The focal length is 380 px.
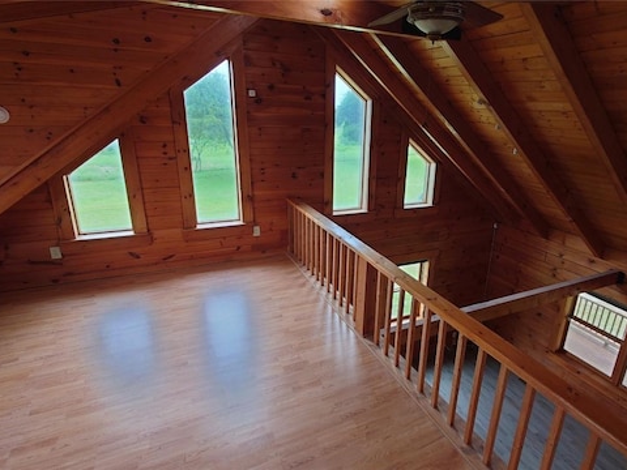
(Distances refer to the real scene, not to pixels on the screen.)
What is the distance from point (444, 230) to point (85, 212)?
4474mm

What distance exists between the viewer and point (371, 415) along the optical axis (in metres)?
2.24

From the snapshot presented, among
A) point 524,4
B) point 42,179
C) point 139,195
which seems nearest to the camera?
point 524,4

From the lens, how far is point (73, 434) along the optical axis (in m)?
2.23

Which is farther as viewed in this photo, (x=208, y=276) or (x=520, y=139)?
(x=208, y=276)

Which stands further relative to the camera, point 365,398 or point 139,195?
point 139,195

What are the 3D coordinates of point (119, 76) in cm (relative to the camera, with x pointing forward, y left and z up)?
(322, 153, 127)

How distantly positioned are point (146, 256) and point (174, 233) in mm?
366

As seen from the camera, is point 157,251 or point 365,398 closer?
point 365,398

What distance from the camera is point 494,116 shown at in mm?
3199

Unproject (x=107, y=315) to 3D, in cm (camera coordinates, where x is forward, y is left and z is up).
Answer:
(341, 171, -68)

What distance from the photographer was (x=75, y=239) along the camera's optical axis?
398cm

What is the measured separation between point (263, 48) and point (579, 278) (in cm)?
432

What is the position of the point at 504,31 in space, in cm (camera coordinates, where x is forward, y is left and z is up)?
(249, -133, 141)

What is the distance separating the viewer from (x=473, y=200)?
5.53 m

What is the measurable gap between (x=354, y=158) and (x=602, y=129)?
2739mm

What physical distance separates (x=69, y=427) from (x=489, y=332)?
2345 mm

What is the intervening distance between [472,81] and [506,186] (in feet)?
6.10

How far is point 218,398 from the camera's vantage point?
242 centimetres

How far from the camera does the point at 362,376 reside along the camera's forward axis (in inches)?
101

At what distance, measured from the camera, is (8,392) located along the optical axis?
257cm

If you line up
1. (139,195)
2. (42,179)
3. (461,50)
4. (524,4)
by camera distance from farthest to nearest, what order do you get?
(139,195) > (42,179) > (461,50) > (524,4)

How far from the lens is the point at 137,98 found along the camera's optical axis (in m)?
3.38
